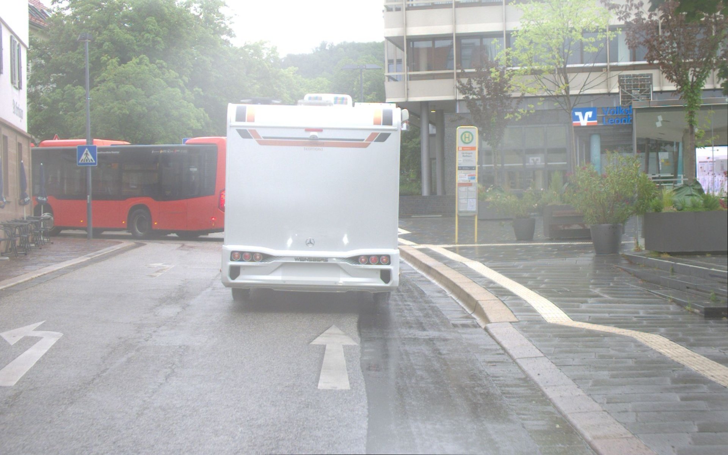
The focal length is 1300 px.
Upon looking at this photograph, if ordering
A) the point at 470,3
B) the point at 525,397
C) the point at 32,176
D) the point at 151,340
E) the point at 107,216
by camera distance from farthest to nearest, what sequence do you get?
1. the point at 470,3
2. the point at 107,216
3. the point at 32,176
4. the point at 151,340
5. the point at 525,397

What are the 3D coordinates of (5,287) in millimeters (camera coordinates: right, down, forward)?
(-5346, 965, 19497)

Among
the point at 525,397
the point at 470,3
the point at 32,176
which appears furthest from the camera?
the point at 470,3

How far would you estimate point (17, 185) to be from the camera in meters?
31.9

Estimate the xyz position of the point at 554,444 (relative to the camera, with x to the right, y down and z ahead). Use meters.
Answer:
(1.20, 1.37, 8.06)

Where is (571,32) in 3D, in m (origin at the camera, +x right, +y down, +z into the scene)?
(5.25, -4.71, 32.40)

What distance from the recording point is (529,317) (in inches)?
606

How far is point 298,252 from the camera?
16097 mm

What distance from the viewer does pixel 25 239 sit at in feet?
95.4

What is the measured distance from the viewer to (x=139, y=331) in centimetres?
1423

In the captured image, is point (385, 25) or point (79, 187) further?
point (385, 25)

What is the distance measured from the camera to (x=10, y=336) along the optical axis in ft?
44.6

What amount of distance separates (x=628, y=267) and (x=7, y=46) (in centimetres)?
1639

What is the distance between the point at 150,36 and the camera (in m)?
60.2

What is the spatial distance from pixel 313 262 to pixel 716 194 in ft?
31.1

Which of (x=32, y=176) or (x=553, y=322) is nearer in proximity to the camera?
(x=553, y=322)

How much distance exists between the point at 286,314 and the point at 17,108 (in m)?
18.2

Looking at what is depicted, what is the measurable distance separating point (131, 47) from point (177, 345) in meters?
49.0

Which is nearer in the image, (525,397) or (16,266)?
(525,397)

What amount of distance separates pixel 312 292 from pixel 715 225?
9.11m

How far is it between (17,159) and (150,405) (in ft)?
78.3

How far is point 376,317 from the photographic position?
52.8 ft

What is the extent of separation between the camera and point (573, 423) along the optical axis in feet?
28.9
